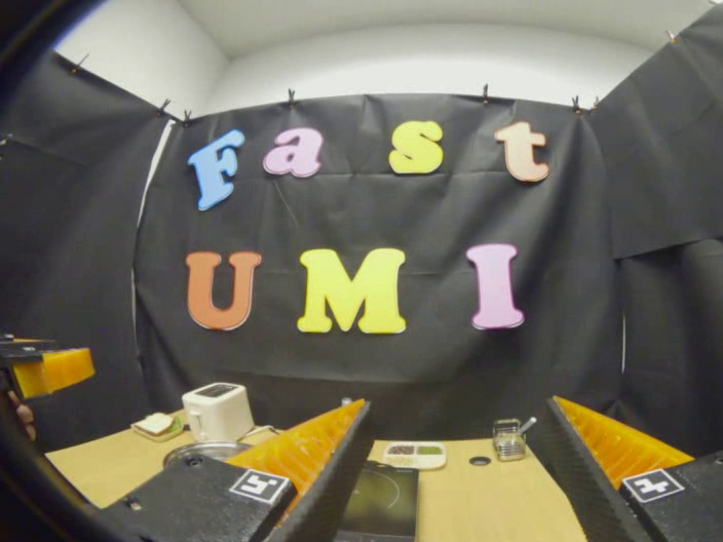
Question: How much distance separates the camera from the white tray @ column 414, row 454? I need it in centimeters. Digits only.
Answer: 73.1

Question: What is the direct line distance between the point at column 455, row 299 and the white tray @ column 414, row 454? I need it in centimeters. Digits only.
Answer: 54.9

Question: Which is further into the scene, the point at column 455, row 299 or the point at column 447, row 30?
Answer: point at column 447, row 30

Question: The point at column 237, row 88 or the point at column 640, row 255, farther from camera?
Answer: point at column 237, row 88

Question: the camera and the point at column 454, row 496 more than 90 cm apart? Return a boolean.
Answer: false

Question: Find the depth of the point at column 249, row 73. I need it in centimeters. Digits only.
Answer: 163.7

